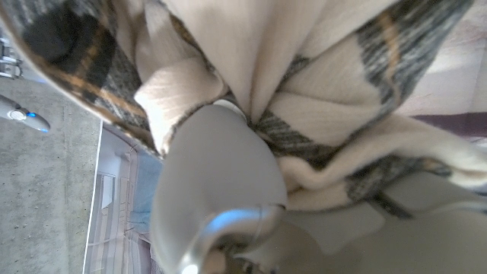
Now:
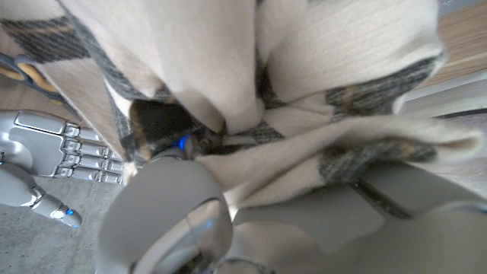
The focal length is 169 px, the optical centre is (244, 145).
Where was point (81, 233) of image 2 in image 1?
[68, 155]
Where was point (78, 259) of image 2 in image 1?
[74, 178]
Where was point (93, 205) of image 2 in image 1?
[71, 129]
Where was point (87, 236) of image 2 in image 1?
[75, 158]
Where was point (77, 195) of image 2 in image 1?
[49, 118]
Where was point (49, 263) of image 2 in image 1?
[45, 181]
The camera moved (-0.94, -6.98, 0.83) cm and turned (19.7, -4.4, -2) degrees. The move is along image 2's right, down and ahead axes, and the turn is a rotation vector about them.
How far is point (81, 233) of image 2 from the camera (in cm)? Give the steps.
Same point in image 1: (68, 155)
Lens distortion: small, but non-square pixels can throw off triangulation
Estimated depth ≈ 65.3 cm
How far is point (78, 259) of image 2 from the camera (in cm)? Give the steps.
Same point in image 1: (74, 178)
Lens distortion: small, but non-square pixels can throw off triangulation
Estimated depth ≈ 63.8 cm
